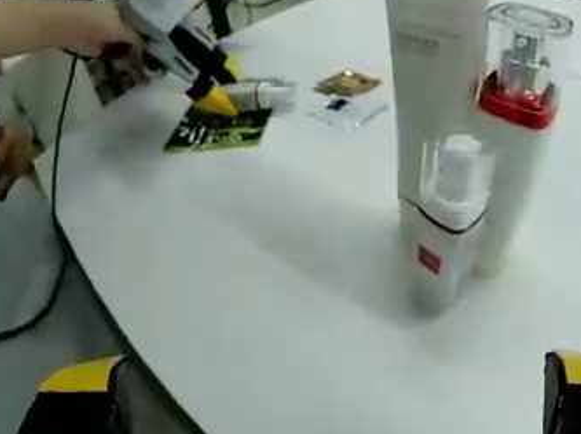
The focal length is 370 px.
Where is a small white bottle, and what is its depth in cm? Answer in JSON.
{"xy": [456, 171], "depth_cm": 15.0}
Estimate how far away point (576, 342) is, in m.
0.19
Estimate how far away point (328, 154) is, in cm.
34.7
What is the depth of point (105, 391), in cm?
7.7
